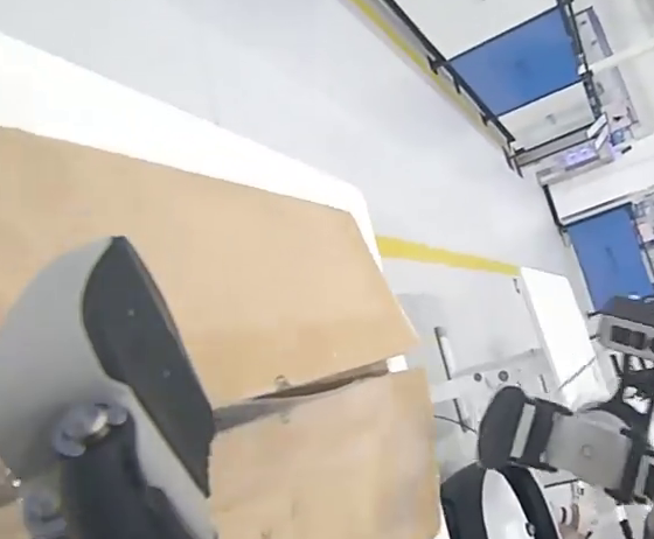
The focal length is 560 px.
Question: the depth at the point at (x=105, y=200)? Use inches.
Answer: 9.5 in

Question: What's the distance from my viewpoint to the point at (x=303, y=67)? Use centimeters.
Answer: 241.6 cm

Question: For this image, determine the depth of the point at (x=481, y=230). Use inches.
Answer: 160.9 in

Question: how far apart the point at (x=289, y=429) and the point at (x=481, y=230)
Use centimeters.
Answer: 398.5 cm

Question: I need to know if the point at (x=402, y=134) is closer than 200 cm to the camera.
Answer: No

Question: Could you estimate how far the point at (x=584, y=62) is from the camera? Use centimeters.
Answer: 464.3 cm

